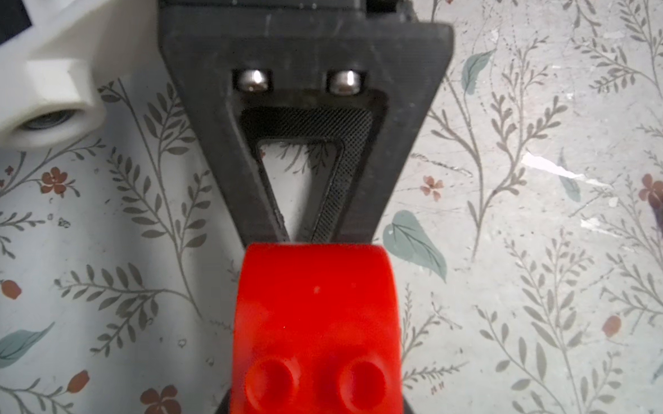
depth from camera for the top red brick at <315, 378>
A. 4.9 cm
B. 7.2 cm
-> B
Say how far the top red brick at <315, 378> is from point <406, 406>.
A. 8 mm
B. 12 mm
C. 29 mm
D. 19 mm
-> C
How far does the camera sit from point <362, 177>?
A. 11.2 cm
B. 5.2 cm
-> A
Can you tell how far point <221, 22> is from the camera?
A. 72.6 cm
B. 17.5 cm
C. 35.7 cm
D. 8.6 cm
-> D
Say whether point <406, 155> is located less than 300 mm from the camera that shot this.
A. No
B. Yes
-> B
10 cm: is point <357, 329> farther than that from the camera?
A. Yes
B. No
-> B
